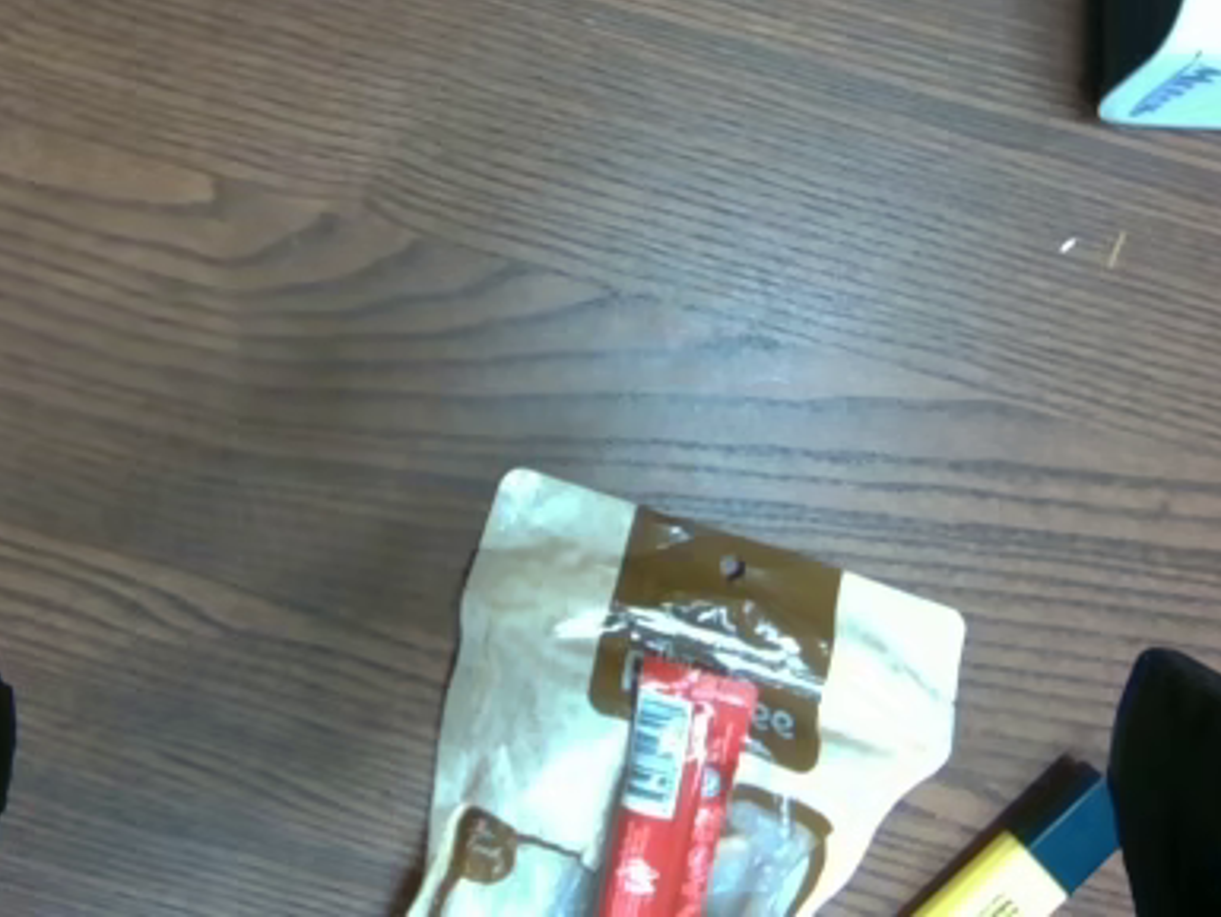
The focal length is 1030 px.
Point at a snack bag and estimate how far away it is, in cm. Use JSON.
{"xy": [610, 585], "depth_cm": 31.5}
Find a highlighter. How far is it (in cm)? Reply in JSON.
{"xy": [1044, 851], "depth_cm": 31.3}
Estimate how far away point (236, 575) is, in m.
0.32
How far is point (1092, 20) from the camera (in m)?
0.34
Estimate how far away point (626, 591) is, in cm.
31.5
